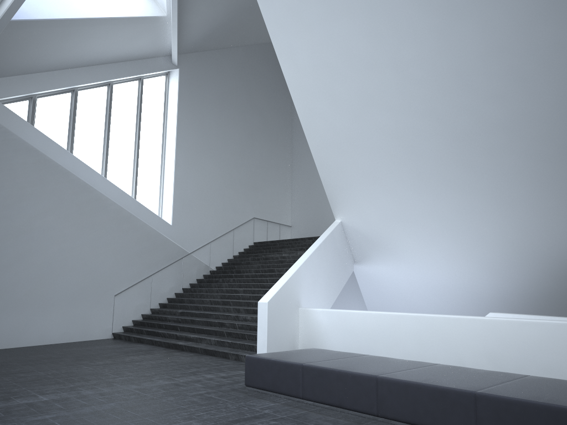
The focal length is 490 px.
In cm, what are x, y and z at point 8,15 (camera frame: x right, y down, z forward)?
(-562, -403, 1004)

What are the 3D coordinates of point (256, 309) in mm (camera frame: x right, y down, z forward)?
(-720, 2552, 12894)

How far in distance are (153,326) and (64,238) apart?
3.58 m

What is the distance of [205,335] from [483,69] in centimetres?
879

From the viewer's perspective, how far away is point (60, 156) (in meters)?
13.7

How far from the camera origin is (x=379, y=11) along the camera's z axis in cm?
905

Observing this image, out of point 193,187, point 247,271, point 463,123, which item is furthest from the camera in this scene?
point 193,187

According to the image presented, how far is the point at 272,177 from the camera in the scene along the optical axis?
23.5 m

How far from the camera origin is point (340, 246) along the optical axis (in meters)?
15.4

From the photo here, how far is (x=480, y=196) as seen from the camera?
10.9 m

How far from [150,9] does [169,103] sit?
4.06 meters

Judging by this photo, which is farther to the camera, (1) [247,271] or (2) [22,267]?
(1) [247,271]

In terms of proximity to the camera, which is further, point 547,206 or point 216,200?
point 216,200

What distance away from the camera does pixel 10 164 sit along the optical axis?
1242 cm

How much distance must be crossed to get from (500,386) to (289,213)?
19.9 metres

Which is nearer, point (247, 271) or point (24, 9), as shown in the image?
point (24, 9)

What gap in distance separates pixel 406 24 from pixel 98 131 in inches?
415

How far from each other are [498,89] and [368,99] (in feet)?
9.64

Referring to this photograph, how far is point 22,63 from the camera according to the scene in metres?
12.4

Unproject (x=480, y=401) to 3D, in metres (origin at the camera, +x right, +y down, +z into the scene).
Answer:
(1.87, 1.80, 4.66)

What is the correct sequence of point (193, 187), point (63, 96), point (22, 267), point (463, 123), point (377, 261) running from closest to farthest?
point (463, 123), point (22, 267), point (63, 96), point (377, 261), point (193, 187)

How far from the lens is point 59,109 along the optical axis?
1442 cm

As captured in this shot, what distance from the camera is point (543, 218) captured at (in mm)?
10218
